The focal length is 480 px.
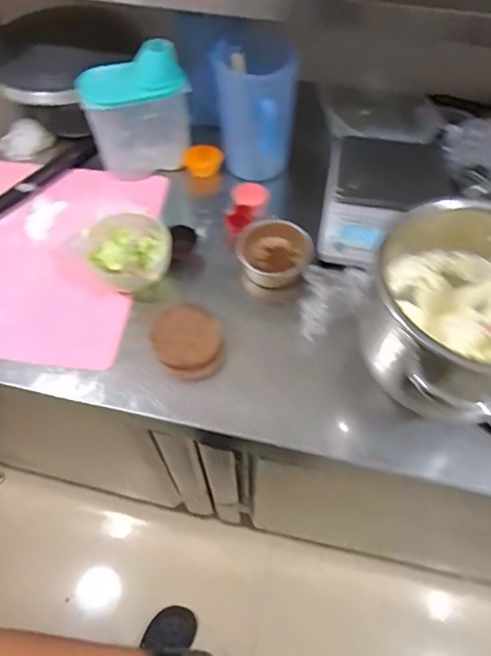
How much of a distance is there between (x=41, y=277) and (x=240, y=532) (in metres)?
0.915

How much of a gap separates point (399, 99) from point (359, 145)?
284mm

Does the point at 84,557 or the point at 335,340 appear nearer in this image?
the point at 335,340

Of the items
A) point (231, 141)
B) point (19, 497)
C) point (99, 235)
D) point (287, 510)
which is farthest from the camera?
point (19, 497)

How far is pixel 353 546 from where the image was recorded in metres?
1.260

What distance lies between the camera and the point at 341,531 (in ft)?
4.104

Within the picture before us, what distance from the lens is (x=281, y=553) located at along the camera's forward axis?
1.321 meters

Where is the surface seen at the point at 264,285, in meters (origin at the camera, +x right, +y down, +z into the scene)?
(0.029, -0.066, 0.750)

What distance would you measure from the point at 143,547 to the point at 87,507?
0.200m

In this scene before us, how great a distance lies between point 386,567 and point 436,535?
0.202 m

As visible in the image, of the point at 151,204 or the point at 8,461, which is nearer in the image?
the point at 151,204

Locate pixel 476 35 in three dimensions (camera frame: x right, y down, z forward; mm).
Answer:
(433, -547, 907)

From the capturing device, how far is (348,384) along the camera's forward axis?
0.764 m

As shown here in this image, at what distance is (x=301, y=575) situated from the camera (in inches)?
51.51

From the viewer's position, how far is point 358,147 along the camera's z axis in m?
0.805

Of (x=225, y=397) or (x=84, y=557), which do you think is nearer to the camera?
(x=225, y=397)

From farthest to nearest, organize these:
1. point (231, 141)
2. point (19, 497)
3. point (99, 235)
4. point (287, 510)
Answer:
point (19, 497), point (287, 510), point (231, 141), point (99, 235)

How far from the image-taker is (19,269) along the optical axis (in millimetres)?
804

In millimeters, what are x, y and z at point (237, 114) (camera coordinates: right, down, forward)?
(-14, -353, 799)

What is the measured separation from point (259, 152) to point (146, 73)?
221 mm

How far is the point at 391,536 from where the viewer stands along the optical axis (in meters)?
1.198

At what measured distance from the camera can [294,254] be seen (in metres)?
0.784

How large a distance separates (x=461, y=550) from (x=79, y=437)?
1031mm
